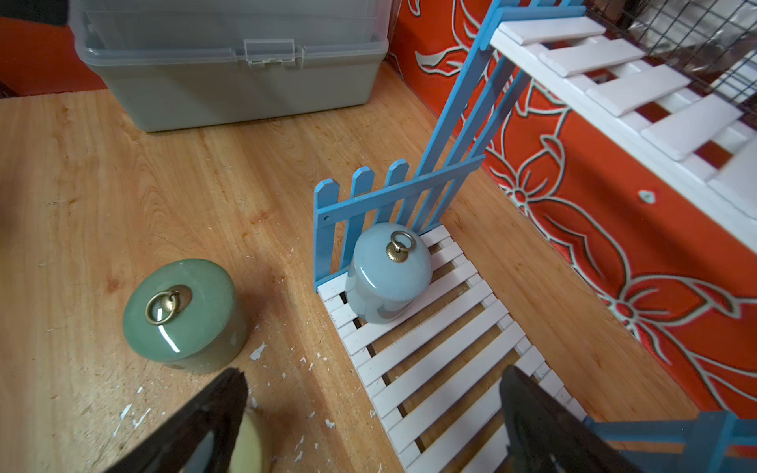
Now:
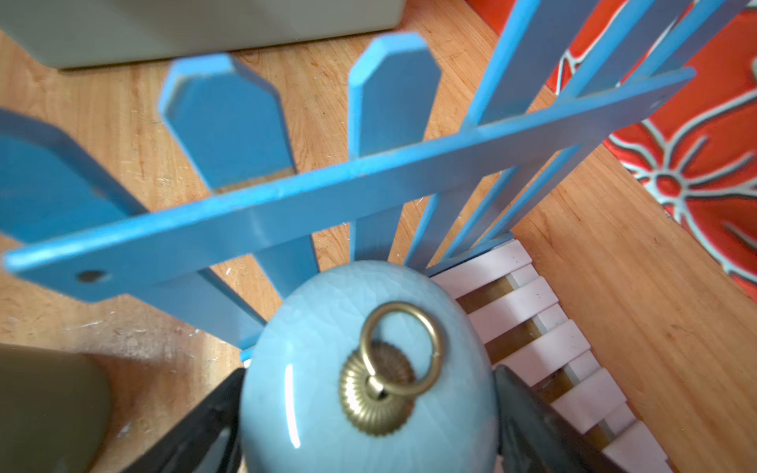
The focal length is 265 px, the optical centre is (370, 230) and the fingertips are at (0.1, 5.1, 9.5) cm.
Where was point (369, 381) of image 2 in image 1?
[395, 247]
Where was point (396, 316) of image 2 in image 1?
[399, 235]
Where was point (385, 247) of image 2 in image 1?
[386, 221]
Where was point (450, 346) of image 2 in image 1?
[416, 243]
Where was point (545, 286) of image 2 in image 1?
[456, 246]
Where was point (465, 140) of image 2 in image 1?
[415, 180]
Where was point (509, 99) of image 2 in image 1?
[426, 171]
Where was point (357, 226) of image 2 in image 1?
[380, 210]
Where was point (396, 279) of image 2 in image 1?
[396, 226]
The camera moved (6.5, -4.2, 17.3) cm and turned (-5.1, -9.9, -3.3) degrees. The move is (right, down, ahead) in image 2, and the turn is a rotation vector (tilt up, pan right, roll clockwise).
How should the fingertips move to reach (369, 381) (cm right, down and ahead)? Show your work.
In image 1: (395, 247)
Lens distortion: small
Corrected for the turn = (395, 247) rotated by (5.1, 9.9, 3.3) degrees = (442, 226)
Disparity in y = 226 - 381 = -155 px
Pixels from centre = 226 - 230 = -4 px
Depth = (focal length * move down - pixels from centre * move ahead) / disparity = (265 * (-4.2) - (-4) * 17.3) / (-155) = (-1113 - (-69.2)) / (-155) = -1043.8 / (-155) = 6.7 cm
Right of the camera: about 0.0 cm
Down from the camera: about 3.6 cm
From the fingertips = (right, down, depth) - fingertips = (0.0, 3.6, 6.7) - (0.1, 5.1, 9.5) = (-0.1, -1.5, -2.8) cm
Between the fingers? no
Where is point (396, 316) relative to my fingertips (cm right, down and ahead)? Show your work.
In image 1: (399, 235)
Lens distortion: small
Corrected for the turn = (399, 235) rotated by (5.1, 9.9, 3.3) degrees = (447, 214)
Disparity in y = 214 - 316 = -102 px
Pixels from centre = 214 - 230 = -16 px
Depth = (focal length * move down - pixels from centre * move ahead) / disparity = (265 * (-4.2) - (-16) * 17.3) / (-102) = (-1113 - (-276.8)) / (-102) = -836.2 / (-102) = 8.2 cm
Right of the camera: about 0.8 cm
Down from the camera: about 2.5 cm
From the fingertips = (right, down, depth) - fingertips = (0.8, 2.5, 8.2) - (0.1, 5.1, 9.5) = (0.7, -2.6, -1.3) cm
Between the fingers? no
